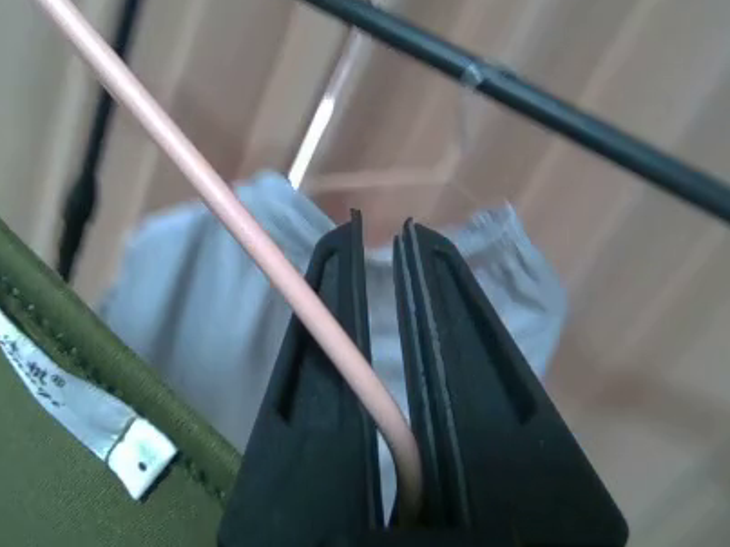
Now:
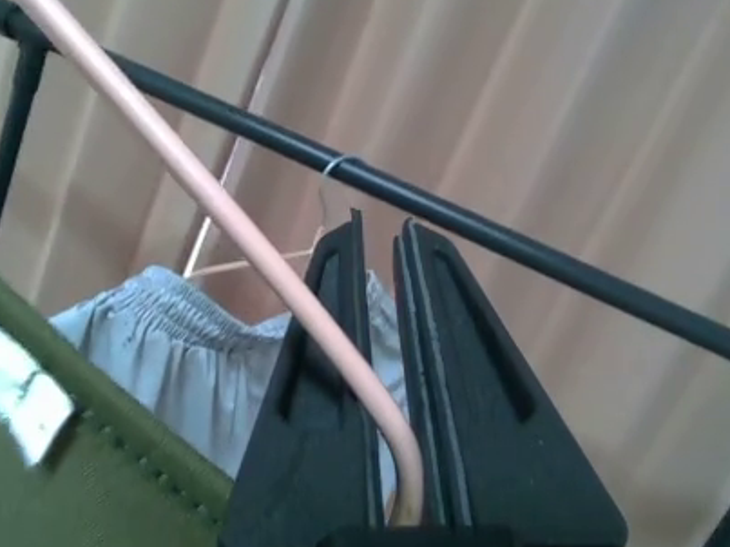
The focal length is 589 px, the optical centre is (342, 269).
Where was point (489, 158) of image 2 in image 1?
[651, 57]
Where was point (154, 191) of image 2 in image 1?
[264, 91]
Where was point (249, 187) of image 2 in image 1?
[364, 88]
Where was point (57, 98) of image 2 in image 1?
out of view
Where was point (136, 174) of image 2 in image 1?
[245, 73]
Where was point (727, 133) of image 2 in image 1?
out of view
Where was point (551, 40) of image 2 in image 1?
out of view
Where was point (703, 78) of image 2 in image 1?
out of view
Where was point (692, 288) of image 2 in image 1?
out of view
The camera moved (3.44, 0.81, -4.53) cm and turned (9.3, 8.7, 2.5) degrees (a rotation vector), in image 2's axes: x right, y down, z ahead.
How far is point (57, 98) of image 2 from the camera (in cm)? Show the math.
In image 1: out of view, so can't triangulate
Depth by eye ≈ 81.1 cm
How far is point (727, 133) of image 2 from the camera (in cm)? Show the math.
In image 1: out of view, so can't triangulate
Depth by eye ≈ 66.3 cm
